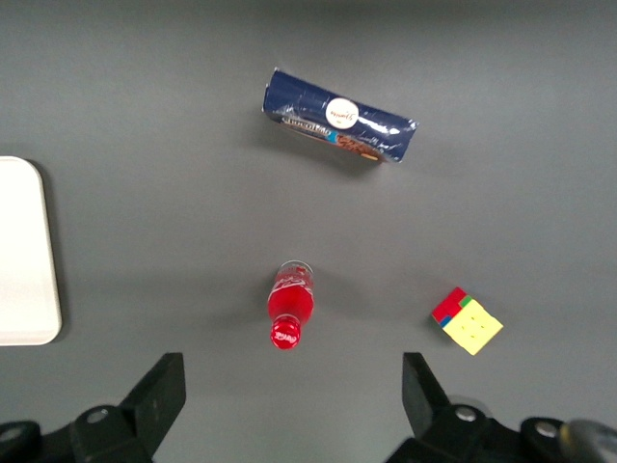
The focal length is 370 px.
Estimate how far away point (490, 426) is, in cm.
9.0
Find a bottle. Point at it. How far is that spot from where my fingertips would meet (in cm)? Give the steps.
Where the fingertips would meet: pixel (289, 359), depth ≈ 15.5 cm
Bottle: pixel (290, 301), depth ≈ 39.0 cm
Forward = object depth - fingertip depth = 39.0 - 15.5 = 23.5 cm
Right of the fingertips ≈ -1.4 cm
Down from the fingertips ≈ 2.0 cm
Total distance = √(forward² + right² + down²) = √(23.5² + (-1.4)² + 2.0²) = 23.6 cm
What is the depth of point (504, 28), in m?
0.48
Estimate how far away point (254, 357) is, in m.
0.55
